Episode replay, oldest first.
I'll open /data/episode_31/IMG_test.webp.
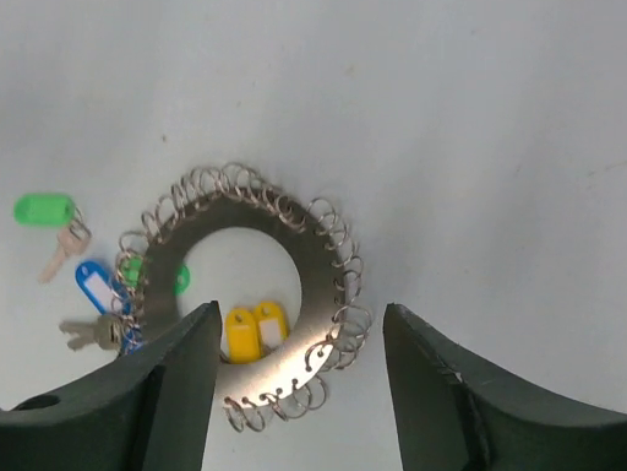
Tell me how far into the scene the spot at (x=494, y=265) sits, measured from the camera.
10.9 inches
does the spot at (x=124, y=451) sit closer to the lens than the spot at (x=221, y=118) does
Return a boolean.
true
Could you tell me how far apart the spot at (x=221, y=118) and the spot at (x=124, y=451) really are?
10.9 inches
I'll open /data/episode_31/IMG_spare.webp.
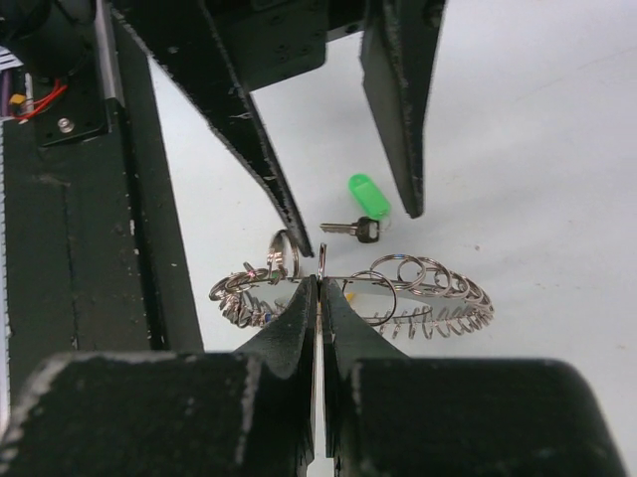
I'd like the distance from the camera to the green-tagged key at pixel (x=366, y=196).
13.8 inches
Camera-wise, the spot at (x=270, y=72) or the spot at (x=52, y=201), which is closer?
the spot at (x=270, y=72)
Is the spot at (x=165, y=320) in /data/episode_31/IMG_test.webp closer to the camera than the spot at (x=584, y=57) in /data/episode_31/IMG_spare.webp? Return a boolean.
true
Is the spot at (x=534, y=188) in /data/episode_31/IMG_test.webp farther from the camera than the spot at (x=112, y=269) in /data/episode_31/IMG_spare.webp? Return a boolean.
false
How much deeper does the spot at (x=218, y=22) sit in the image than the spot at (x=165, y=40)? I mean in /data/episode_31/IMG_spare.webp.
1.0 inches
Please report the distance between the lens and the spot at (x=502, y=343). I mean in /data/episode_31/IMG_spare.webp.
12.1 inches
